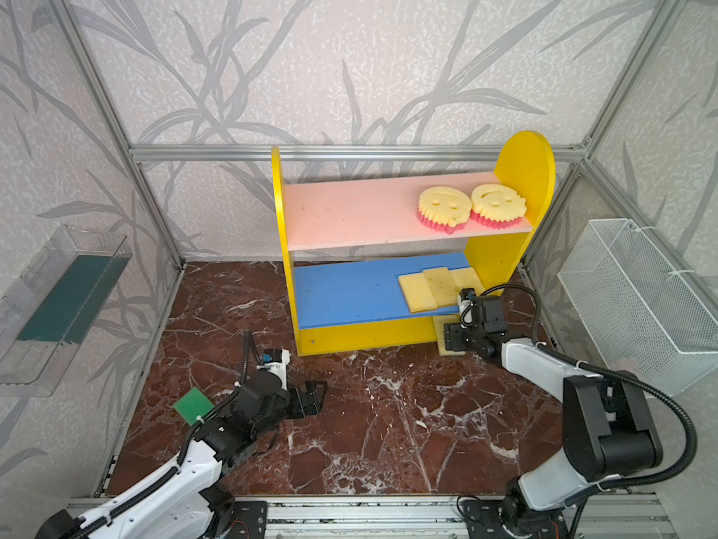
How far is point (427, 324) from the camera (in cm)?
107.9
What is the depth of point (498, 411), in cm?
90.8
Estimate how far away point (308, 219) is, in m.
0.739
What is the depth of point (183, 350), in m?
1.020
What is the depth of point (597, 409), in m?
0.472
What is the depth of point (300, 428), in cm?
87.9
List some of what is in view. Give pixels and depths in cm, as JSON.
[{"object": "yellow rectangular sponge", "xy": [467, 278], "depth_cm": 97.1}, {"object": "yellow sponge", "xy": [443, 286], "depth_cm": 95.0}, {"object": "orange sponge", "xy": [416, 288], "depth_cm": 95.2}, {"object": "green sponge near shelf", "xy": [437, 321], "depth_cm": 103.0}, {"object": "yellow pink blue shelf", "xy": [347, 250], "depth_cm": 126.7}, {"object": "aluminium base rail", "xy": [525, 526], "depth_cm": 69.2}]
